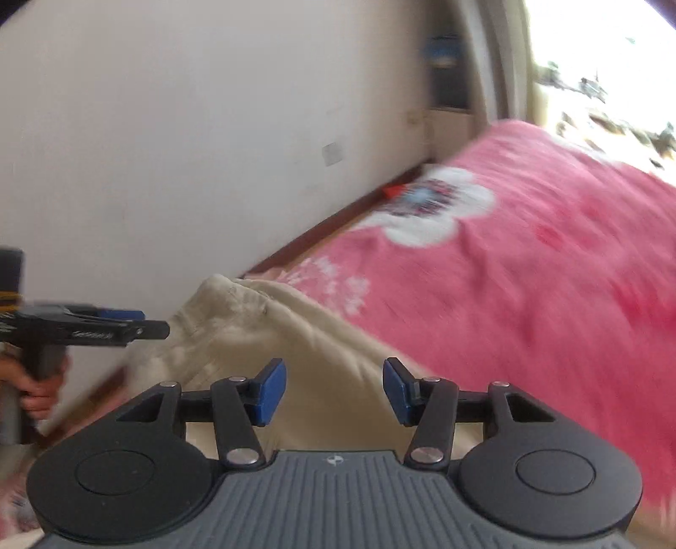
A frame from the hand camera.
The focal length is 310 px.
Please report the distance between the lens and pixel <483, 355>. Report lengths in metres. Roughly 0.255m.
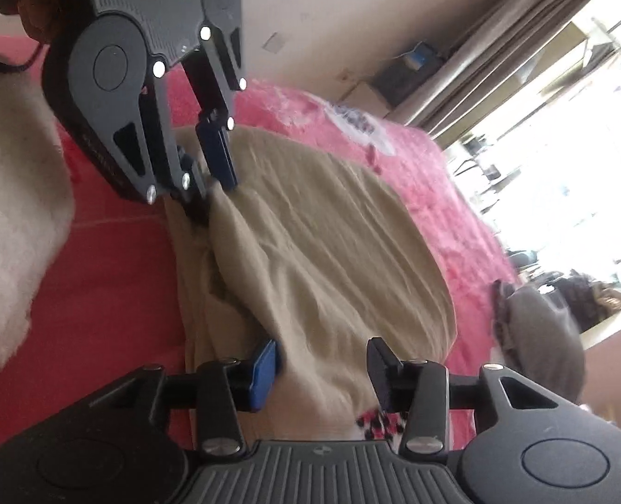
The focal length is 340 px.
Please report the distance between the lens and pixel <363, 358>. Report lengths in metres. Roughly 0.213m.
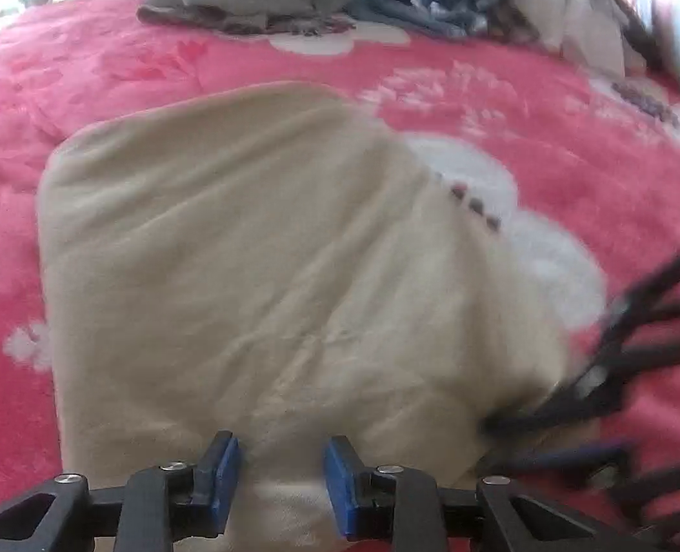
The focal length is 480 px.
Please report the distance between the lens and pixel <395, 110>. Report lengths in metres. Roughly 0.394m.
